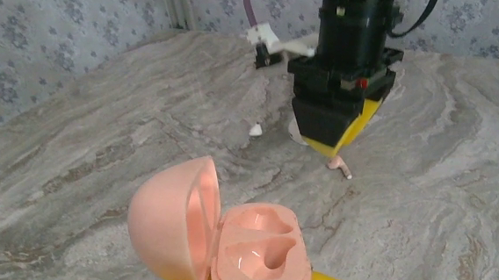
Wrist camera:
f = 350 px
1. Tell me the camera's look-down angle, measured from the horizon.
36°.
